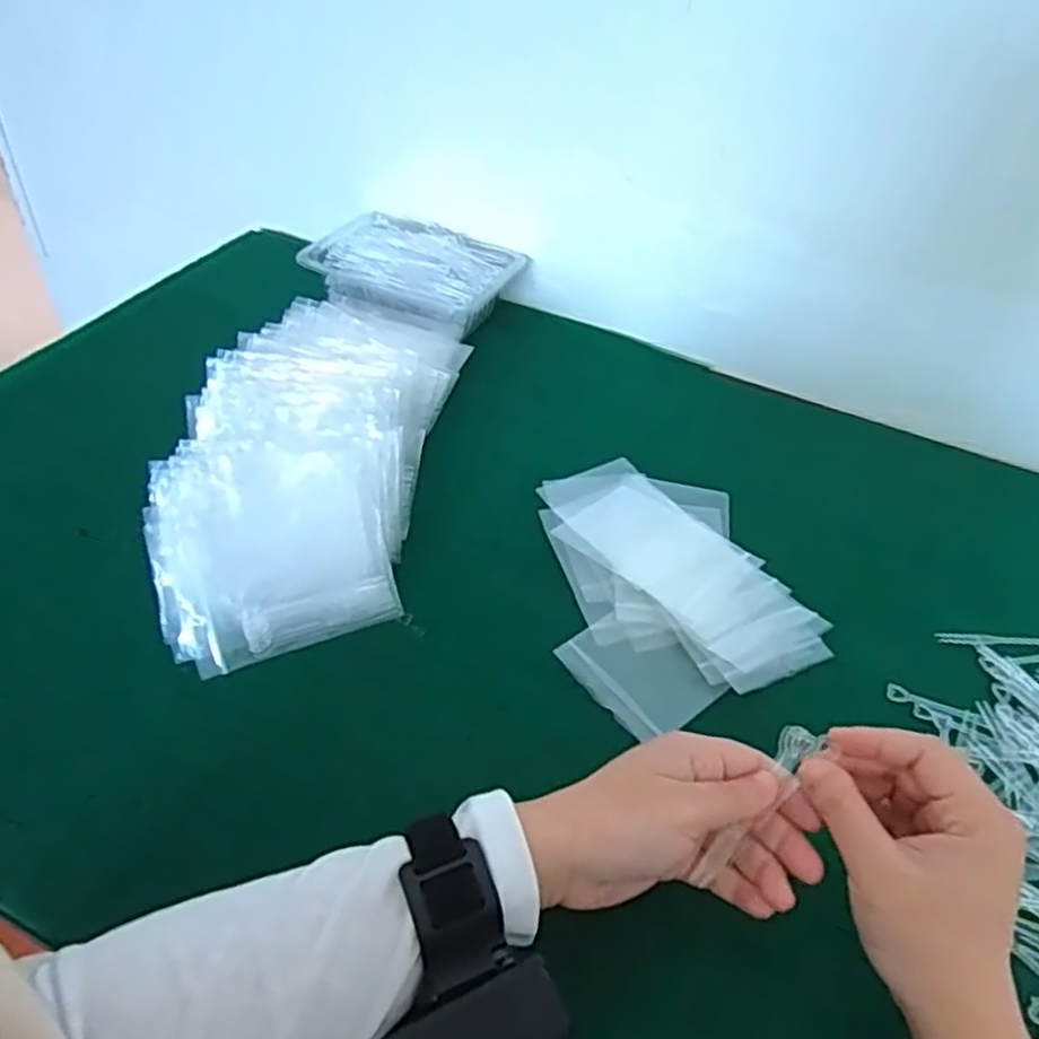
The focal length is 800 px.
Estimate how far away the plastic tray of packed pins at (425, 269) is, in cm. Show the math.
Opposite edges: (300, 251), (489, 313)
Physical size: about 18.2 cm
Size in the image = sqrt((489 - 300)^2 + (313 - 251)^2) = 199 px
Depth = focal length * physical size / size in the image = 800 * 18.2 / 199 = 73.2 cm
